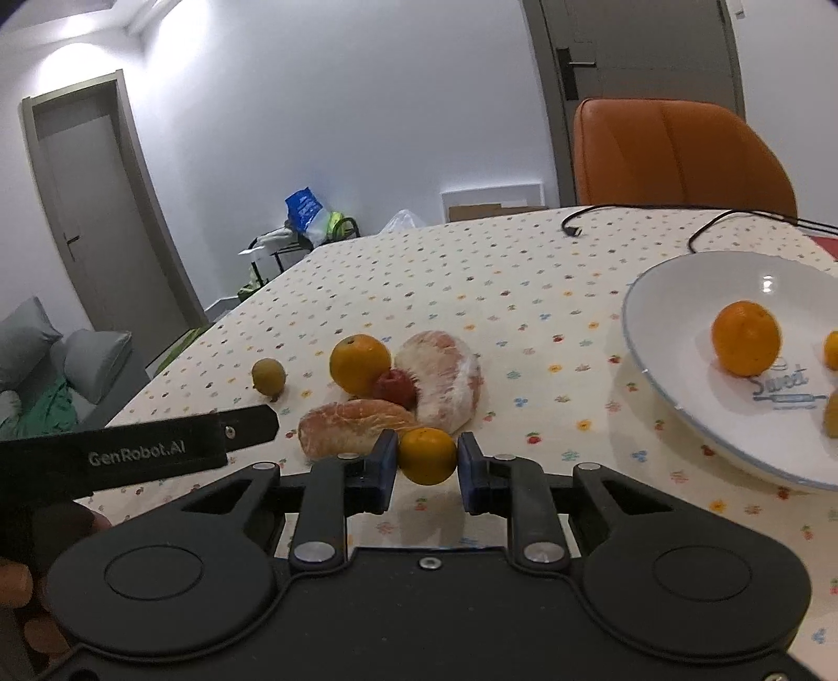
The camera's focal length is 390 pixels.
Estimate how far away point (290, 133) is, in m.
1.70
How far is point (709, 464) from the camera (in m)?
0.14
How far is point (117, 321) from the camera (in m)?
1.93
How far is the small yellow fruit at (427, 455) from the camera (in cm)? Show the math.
Actual size ≈ 1.9 cm
Edge pixels: (427, 427), (427, 485)
Apparent size = 485 - 427 = 58 px
Depth = focal length · actual size / apparent size = 390 · 1.9 / 58 = 12.8 cm
